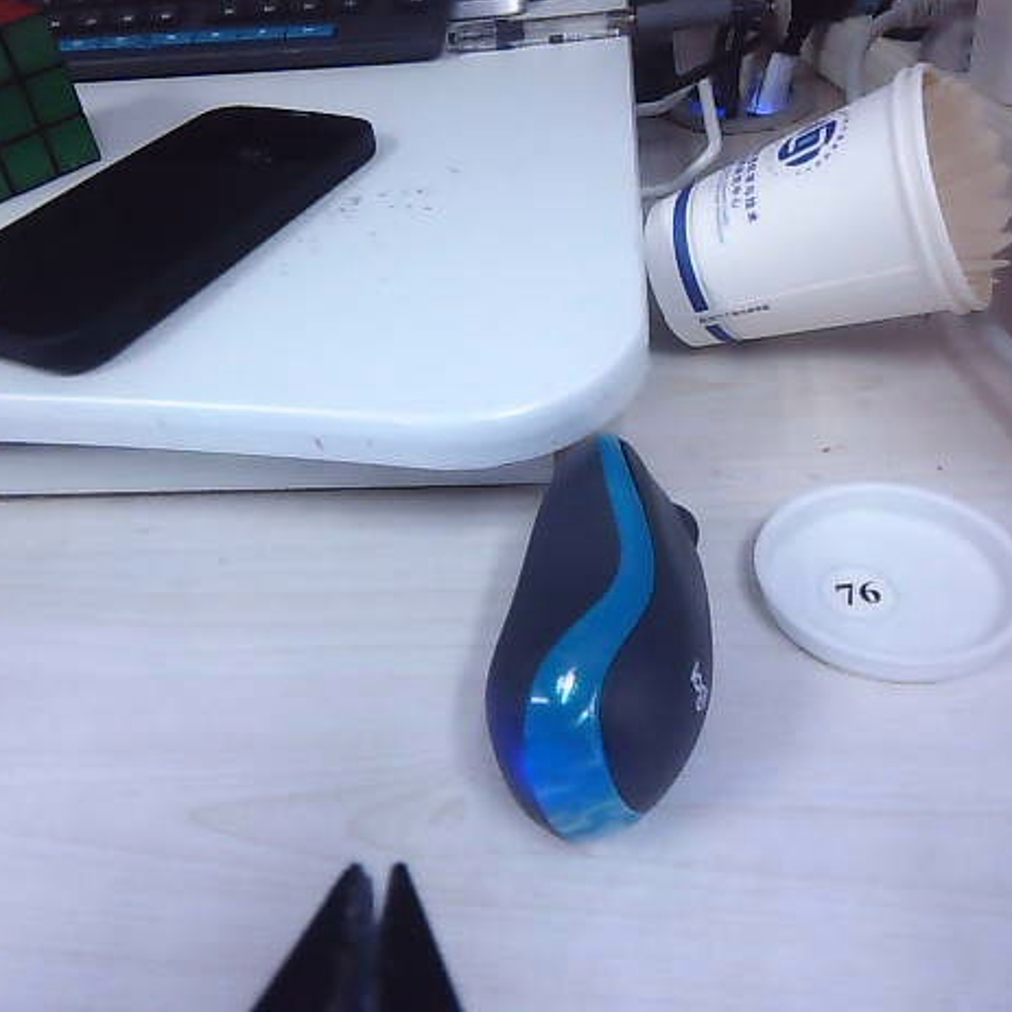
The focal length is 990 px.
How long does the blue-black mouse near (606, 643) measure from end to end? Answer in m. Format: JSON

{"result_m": 0.079}

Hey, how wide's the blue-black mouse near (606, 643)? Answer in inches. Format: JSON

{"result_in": 1.8}

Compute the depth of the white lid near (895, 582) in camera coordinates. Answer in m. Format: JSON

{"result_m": 0.273}

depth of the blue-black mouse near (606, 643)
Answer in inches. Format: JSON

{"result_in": 7.9}

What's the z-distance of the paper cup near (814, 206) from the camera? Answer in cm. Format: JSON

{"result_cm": 29.4}

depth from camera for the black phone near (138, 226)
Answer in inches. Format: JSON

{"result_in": 12.9}

